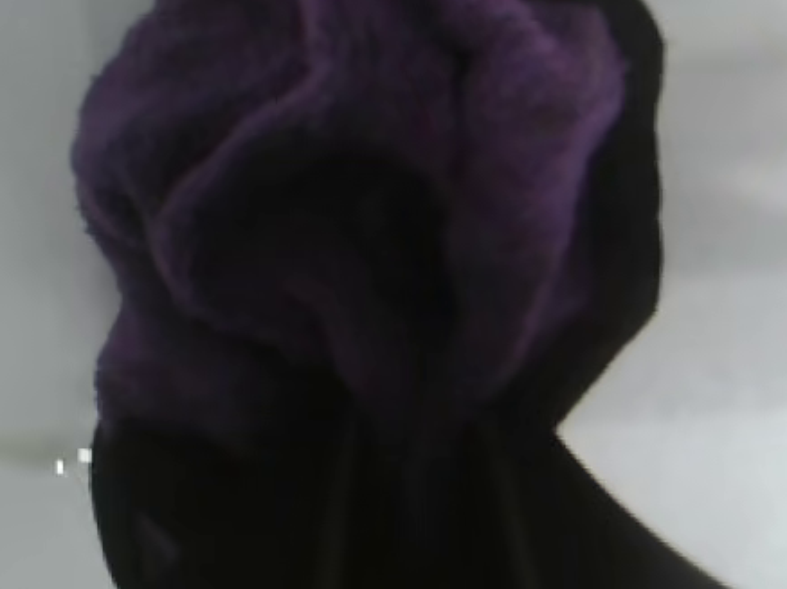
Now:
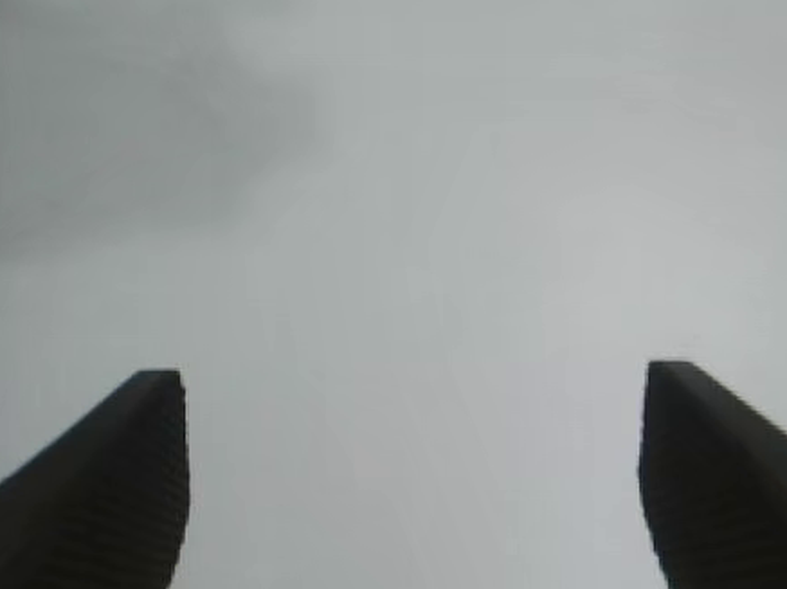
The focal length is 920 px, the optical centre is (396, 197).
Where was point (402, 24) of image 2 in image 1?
out of view
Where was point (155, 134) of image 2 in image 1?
out of view
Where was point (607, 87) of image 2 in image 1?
out of view
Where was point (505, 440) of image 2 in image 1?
out of view
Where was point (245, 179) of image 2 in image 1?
out of view
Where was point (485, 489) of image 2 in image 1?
out of view
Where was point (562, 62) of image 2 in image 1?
out of view
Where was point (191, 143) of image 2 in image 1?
out of view
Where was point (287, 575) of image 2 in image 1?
out of view
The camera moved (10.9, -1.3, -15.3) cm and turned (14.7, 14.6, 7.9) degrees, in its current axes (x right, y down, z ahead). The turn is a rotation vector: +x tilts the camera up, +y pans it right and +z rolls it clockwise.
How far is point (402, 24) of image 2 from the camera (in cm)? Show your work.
Same point in image 1: out of view, so can't triangulate
Estimated depth ≈ 27.2 cm
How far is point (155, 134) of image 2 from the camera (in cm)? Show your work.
Same point in image 1: out of view, so can't triangulate
Estimated depth ≈ 27.0 cm
